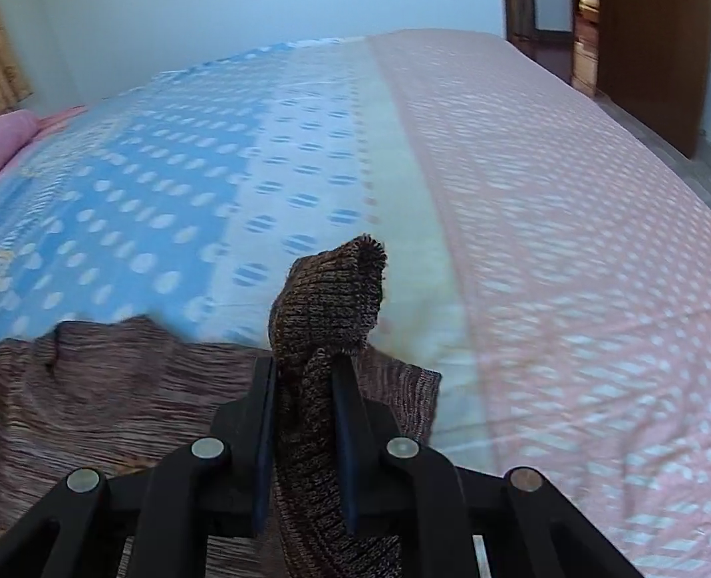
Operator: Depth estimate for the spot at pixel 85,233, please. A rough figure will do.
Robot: 0.48 metres
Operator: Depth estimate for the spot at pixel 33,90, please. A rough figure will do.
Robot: 1.33 metres
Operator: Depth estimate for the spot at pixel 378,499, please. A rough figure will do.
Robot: 0.07 metres
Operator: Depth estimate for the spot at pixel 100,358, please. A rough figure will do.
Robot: 0.31 metres
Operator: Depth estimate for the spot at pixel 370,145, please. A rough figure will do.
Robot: 0.53 metres
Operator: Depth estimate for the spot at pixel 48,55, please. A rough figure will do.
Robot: 1.46 metres
